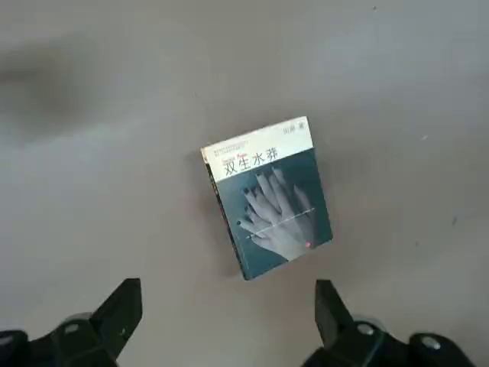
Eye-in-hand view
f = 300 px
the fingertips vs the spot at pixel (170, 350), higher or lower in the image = higher
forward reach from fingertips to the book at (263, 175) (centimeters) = 29.1
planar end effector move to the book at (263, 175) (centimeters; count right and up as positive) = (+3.0, +3.2)
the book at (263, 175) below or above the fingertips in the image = above
